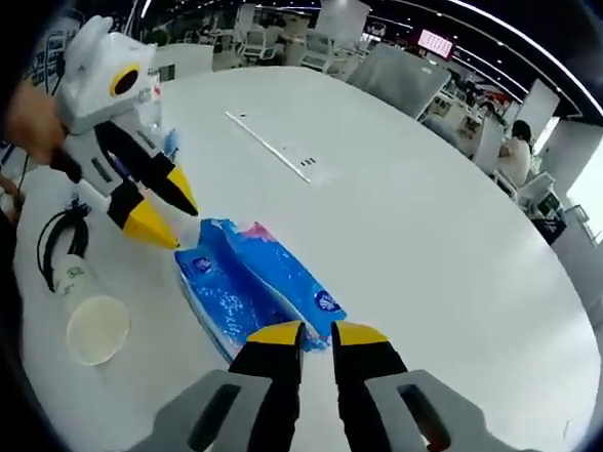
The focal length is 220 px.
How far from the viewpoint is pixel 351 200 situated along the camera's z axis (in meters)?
0.310

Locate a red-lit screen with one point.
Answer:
(435,43)

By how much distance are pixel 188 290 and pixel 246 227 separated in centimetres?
10.2

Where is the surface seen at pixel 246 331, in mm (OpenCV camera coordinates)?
(-46, 86, 159)

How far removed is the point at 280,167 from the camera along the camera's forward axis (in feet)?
1.074

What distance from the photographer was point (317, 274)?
0.747 feet

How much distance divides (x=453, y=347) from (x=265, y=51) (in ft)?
14.151

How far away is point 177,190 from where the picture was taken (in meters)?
0.182

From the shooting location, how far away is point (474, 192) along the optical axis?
0.443 meters

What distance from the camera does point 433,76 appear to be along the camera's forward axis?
0.617 meters

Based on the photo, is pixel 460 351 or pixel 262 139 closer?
pixel 460 351

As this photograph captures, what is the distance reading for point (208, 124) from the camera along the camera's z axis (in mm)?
382

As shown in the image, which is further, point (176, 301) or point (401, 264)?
point (401, 264)

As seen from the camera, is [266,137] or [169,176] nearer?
[169,176]

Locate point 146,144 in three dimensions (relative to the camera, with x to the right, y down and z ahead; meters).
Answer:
(-0.151, -0.078, 0.160)

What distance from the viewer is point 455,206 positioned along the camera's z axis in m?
0.371

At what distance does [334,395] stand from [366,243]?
18.2 centimetres

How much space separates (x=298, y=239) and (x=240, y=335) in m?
0.130
